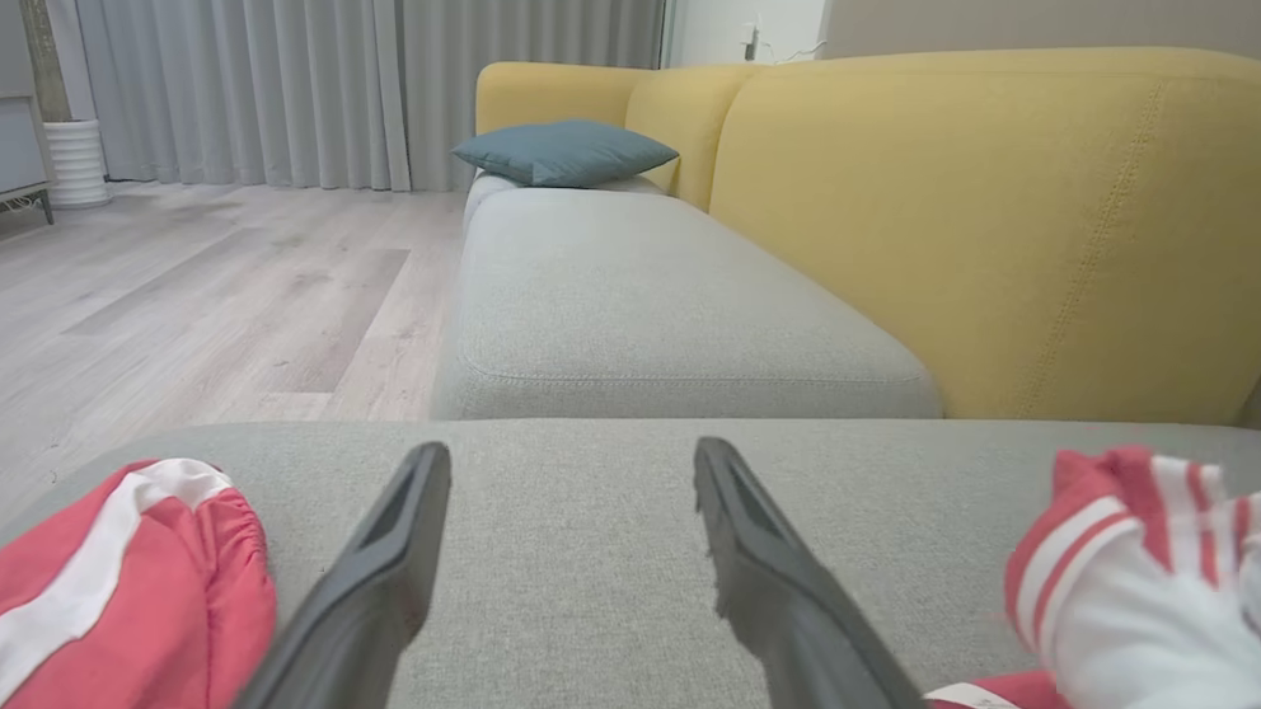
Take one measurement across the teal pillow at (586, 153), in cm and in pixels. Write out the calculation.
True span ≈ 65.5 cm
Opposite edges: (453, 153), (676, 153)
Apparent span = 676 − 453 = 223 px
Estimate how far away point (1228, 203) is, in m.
0.539
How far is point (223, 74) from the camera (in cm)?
323.9
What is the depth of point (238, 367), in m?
1.360
